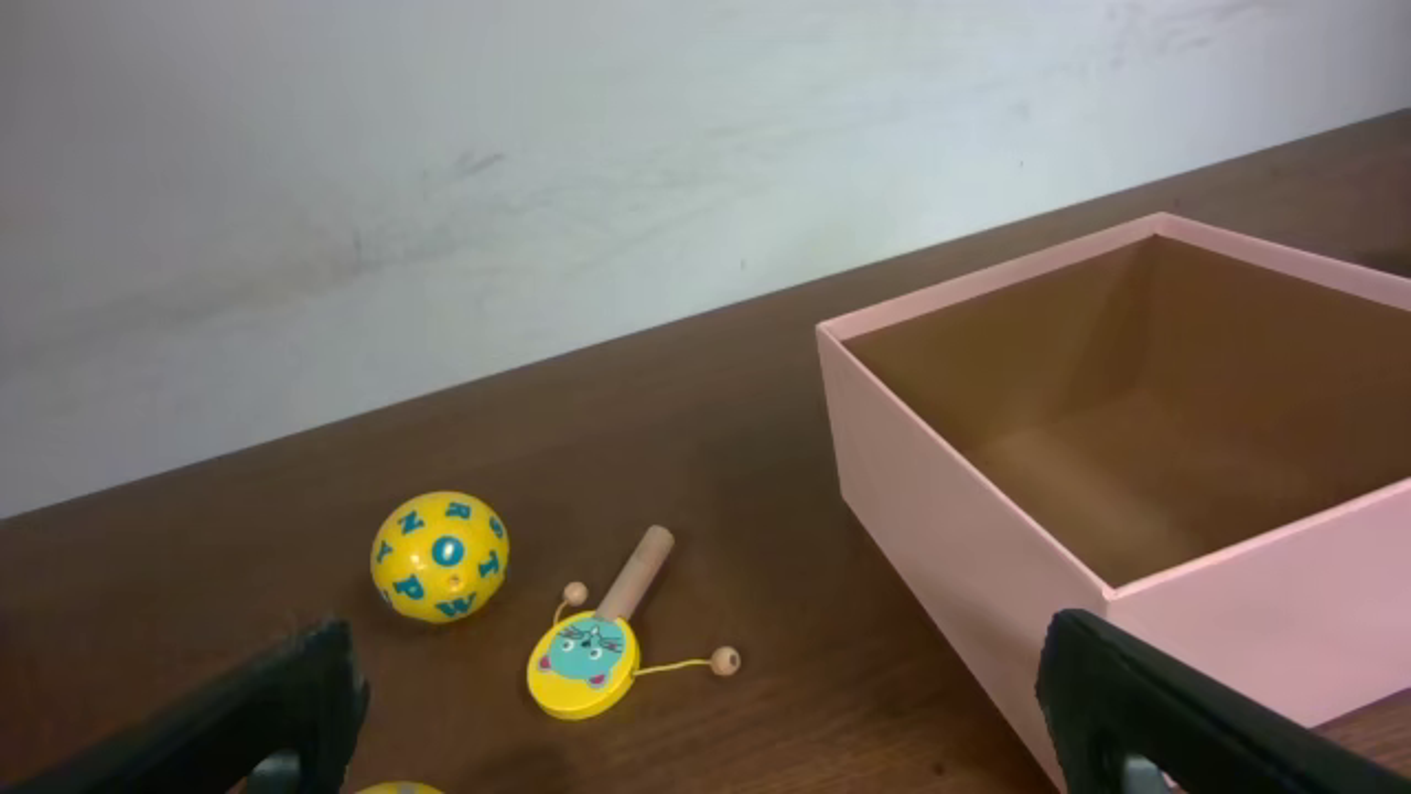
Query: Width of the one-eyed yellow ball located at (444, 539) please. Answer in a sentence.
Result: My estimate is 0.061 meters.
